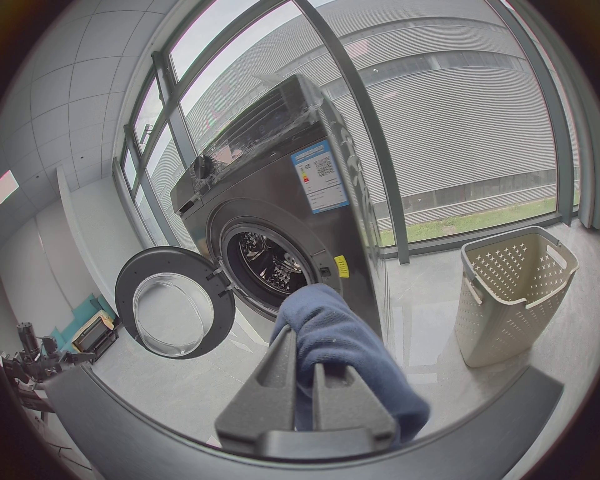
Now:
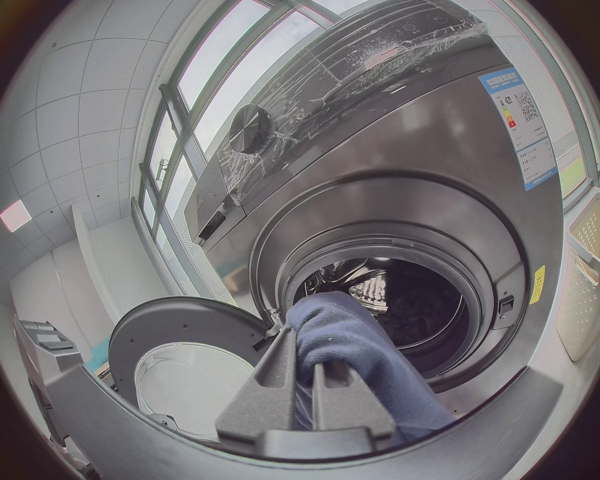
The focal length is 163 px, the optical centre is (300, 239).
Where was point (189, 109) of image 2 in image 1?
[178, 80]
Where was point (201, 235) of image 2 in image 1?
[180, 210]
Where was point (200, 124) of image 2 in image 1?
[186, 96]
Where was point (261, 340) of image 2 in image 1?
[210, 274]
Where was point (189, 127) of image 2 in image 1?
[176, 97]
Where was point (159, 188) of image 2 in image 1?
[142, 151]
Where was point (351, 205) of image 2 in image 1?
[243, 209]
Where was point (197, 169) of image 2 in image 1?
[179, 138]
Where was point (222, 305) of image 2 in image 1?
[190, 252]
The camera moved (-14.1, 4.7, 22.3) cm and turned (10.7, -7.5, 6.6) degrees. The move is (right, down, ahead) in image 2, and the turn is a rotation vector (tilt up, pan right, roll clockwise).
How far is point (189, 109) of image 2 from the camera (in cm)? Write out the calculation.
In image 1: (178, 80)
Lens distortion: too large to triangulate
Estimated depth ≈ 116.8 cm
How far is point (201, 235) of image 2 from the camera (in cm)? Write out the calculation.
In image 1: (180, 210)
Lens distortion: too large to triangulate
Estimated depth ≈ 31.1 cm
